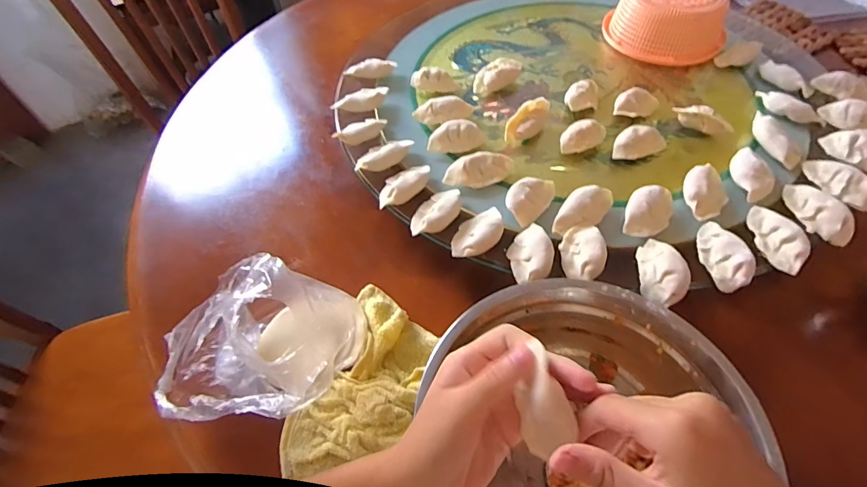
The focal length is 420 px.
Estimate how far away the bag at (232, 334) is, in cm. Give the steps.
Edge pixels: (164, 337), (364, 337)
Real size ≈ 17.0 cm
Size in the image = 364 - 164 = 200 px
Depth = focal length * real size / size in the image = 420 * 17.0 / 200 = 35.7 cm
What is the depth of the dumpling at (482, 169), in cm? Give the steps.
Edge pixels: (448, 166), (510, 173)
Real size ≈ 7.0 cm
Size in the image = sqrt((510 - 448)^2 + (173 - 166)^2) = 62 px
Depth = focal length * real size / size in the image = 420 * 7.0 / 62 = 47.4 cm
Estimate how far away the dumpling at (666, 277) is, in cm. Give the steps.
Edge pixels: (665, 242), (665, 306)
Real size ≈ 5.8 cm
Size in the image = 306 - 242 = 64 px
Depth = focal length * real size / size in the image = 420 * 5.8 / 64 = 38.1 cm
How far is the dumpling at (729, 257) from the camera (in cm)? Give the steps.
Edge pixels: (704, 223), (745, 286)
Real size ≈ 7.1 cm
Size in the image = sqrt((745 - 704)^2 + (286 - 223)^2) = 75 px
Depth = focal length * real size / size in the image = 420 * 7.1 / 75 = 39.8 cm
